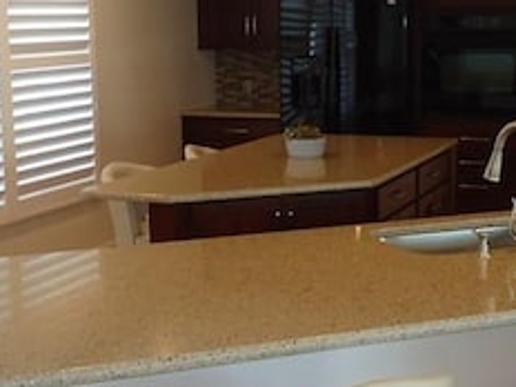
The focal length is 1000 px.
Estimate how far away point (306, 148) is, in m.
4.77
